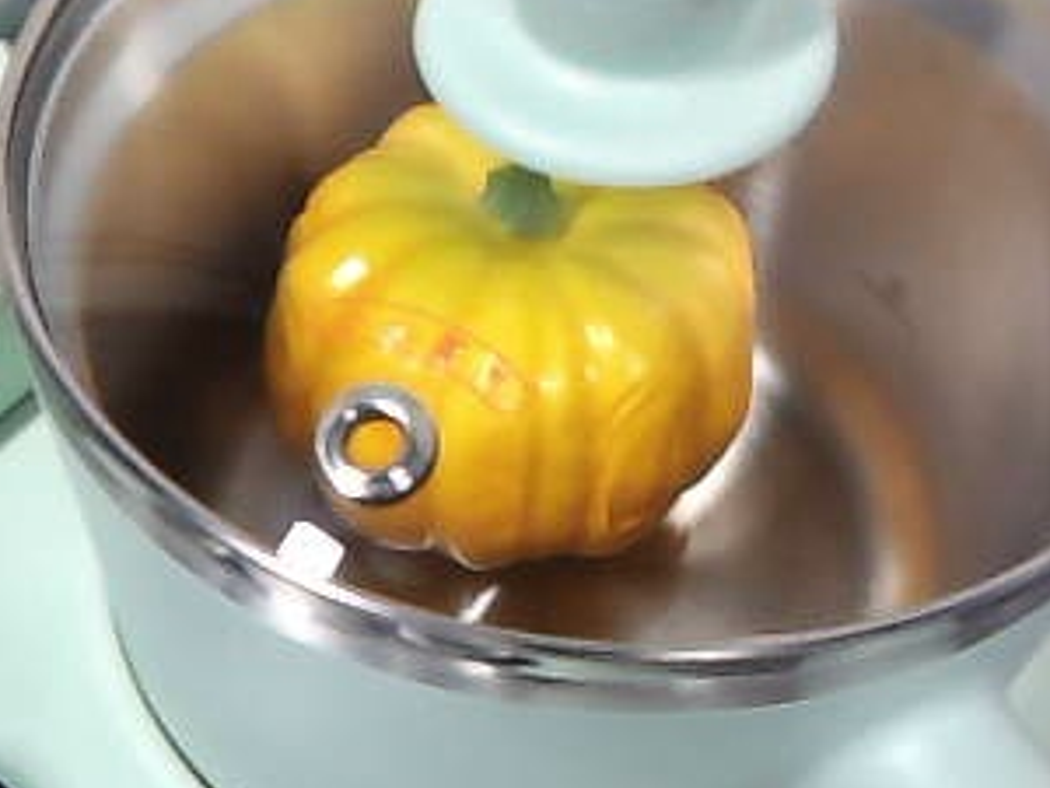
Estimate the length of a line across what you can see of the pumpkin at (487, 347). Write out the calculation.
Physical span: about 7.8 cm
Edge pixels: (276, 284), (743, 423)
Apparent span = sqrt((743 - 276)^2 + (423 - 284)^2) = 487 px
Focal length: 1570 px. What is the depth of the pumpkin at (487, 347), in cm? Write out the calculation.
Distance = focal length * physical span / apparent span = 1570 * 7.8 / 487 = 25.1 cm
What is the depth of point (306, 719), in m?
0.198
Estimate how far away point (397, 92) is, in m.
0.265
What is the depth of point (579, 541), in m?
0.257
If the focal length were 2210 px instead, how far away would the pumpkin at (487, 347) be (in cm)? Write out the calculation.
Distance = focal length * physical span / apparent span = 2210 * 7.8 / 487 = 35.4 cm
